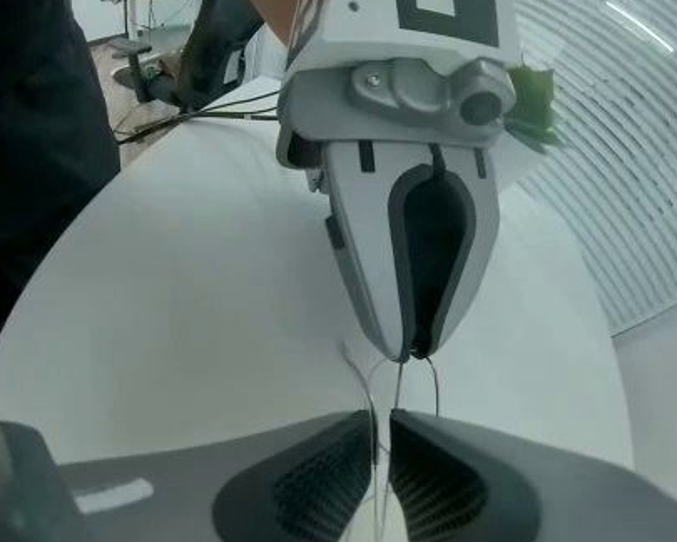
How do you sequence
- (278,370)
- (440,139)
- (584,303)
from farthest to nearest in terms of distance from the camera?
(584,303) > (278,370) > (440,139)

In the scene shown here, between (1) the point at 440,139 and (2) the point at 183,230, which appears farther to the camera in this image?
(2) the point at 183,230

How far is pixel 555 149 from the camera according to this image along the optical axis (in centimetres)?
37.2

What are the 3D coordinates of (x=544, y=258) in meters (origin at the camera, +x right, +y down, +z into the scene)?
(0.274, -0.020, 0.273)

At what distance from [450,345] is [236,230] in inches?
7.12

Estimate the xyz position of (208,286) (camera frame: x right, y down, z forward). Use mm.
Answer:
(-84, 9, 157)

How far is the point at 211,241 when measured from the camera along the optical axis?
0.575ft

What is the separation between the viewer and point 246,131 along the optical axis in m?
0.254

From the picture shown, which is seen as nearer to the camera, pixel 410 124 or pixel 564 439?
pixel 410 124

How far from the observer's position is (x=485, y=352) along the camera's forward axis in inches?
6.87

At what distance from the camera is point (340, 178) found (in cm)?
9.8

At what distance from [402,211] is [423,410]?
0.123 metres

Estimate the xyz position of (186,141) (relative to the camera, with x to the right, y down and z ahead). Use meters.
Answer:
(-0.155, -0.128, 0.227)

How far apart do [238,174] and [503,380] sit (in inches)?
11.16

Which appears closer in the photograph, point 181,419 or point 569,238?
point 181,419

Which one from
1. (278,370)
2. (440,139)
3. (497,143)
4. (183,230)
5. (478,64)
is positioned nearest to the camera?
(478,64)

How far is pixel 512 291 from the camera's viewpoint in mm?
220

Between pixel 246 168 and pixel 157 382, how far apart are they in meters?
0.184

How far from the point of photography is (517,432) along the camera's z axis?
14.0cm

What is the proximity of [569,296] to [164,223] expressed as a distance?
17.18 inches

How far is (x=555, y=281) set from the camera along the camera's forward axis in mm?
253

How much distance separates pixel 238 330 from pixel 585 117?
629 millimetres

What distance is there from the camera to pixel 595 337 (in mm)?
219
